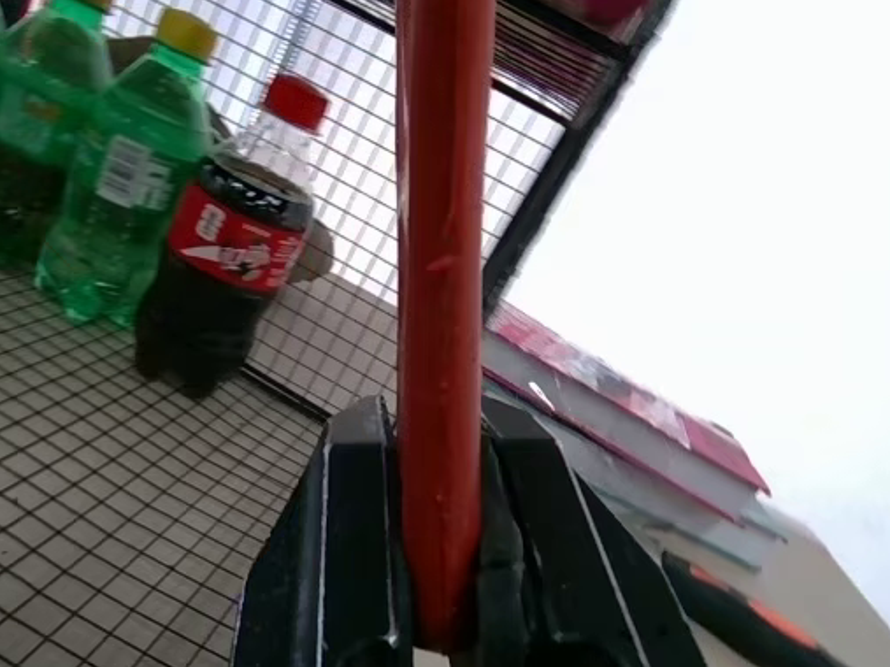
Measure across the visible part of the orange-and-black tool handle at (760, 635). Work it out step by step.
Real size ≈ 3.2 cm
Edges: (745, 659), (775, 613)
Size in pixels = sqrt((775 - 745)^2 + (659 - 613)^2) = 55 px
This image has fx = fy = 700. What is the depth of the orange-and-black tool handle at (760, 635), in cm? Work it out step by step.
Distance from the camera = focal length * real size / size in pixels = 700 * 3.2 / 55 = 40.7 cm
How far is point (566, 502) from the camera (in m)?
0.068
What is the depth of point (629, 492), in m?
0.494
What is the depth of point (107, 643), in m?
0.201
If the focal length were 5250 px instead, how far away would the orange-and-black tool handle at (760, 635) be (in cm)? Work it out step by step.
Distance from the camera = focal length * real size / size in pixels = 5250 * 3.2 / 55 = 305.5 cm
